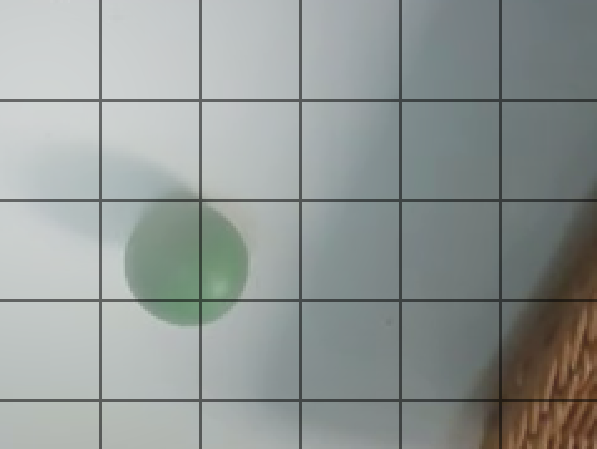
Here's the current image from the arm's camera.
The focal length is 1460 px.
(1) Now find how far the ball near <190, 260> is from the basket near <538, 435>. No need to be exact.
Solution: 14 cm
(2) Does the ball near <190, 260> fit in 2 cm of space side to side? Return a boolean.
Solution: false
